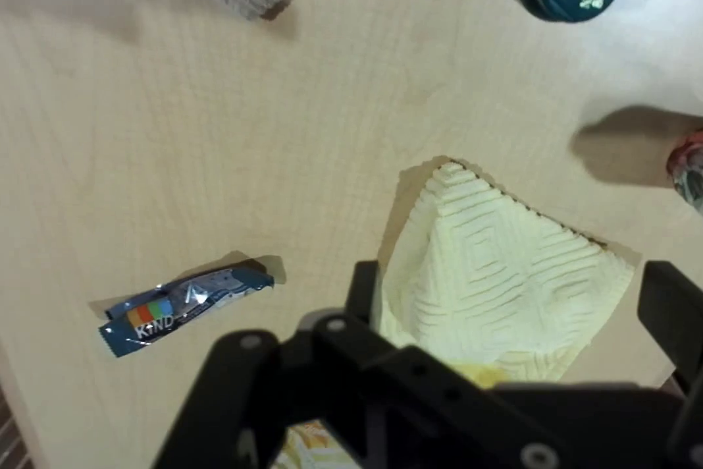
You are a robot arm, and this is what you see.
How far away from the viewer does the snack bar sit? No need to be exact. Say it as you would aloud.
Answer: four hundred thirty-eight millimetres
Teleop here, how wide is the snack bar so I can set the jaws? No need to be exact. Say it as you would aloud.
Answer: forty millimetres
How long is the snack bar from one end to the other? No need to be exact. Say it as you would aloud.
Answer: one hundred forty-nine millimetres
